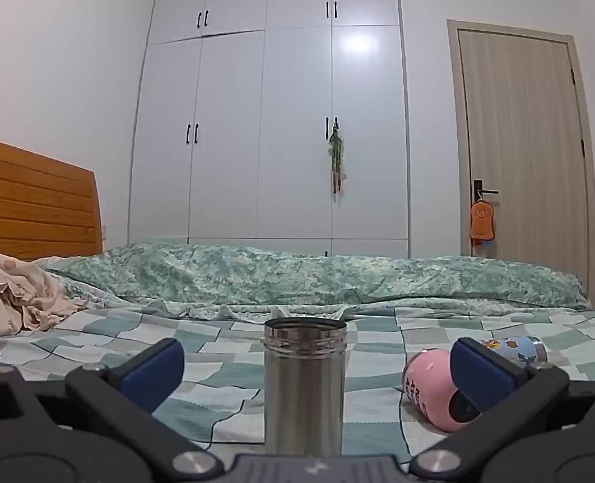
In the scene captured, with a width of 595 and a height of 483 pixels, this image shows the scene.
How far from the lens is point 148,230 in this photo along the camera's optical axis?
2.568m

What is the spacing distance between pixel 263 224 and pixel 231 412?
200.9 centimetres

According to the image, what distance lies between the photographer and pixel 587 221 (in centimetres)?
217.7

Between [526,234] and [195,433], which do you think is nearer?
[195,433]

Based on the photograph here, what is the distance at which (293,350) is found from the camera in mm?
287

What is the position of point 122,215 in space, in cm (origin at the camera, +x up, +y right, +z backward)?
(16.6, -111.8, -251.7)

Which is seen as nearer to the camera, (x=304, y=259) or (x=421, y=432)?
(x=421, y=432)

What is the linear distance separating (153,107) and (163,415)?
2.559 metres

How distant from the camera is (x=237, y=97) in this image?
2511 millimetres

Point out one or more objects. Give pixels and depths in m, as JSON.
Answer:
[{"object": "green floral quilt", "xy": [321, 276], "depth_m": 1.255}, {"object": "door", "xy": [522, 145], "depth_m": 2.255}, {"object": "bed", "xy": [208, 357], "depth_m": 0.741}]

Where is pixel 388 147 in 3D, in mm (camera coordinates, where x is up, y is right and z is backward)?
(551, 529, -2369)

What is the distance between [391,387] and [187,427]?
302mm

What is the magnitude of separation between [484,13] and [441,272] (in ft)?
7.034

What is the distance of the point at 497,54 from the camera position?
2.286m

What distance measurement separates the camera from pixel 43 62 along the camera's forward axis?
1640mm

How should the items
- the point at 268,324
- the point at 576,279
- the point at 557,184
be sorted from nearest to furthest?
the point at 268,324
the point at 576,279
the point at 557,184

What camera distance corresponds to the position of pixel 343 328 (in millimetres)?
304

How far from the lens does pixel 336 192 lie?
240.1cm
